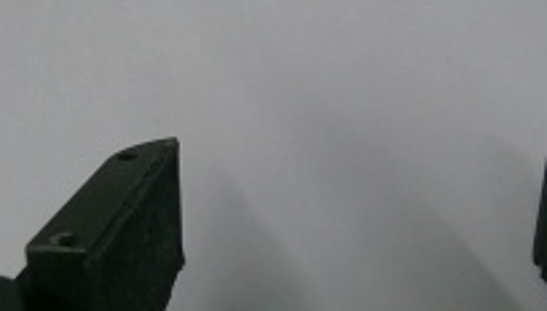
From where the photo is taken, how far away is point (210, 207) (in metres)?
0.128

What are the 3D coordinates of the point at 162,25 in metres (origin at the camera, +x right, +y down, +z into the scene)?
(-0.029, -0.035, 0.156)

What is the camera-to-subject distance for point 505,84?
134mm

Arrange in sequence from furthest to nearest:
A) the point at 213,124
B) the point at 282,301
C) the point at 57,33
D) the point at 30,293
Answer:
the point at 57,33, the point at 213,124, the point at 282,301, the point at 30,293

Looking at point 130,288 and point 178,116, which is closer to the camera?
point 130,288

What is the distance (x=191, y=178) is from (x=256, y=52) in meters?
0.037

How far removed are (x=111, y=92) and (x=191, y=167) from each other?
0.103 ft

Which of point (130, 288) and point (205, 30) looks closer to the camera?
point (130, 288)

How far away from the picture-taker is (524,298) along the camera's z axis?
0.362ft

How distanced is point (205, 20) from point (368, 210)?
69 millimetres

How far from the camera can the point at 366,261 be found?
0.387 ft

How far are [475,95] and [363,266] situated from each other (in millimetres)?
49

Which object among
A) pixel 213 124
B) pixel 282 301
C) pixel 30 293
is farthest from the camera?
pixel 213 124

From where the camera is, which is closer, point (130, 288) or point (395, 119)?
point (130, 288)

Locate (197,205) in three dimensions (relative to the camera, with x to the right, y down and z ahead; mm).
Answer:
(-16, 11, 128)

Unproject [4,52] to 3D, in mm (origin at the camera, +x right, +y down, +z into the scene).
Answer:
(-72, -28, 158)

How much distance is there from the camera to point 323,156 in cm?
13.0

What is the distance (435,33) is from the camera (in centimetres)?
14.4

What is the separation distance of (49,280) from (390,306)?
0.069 meters

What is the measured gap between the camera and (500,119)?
0.425 feet

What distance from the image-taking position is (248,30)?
0.151 m

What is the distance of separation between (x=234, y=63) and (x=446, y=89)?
0.052 metres

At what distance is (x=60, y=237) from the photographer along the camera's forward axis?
2.63 inches
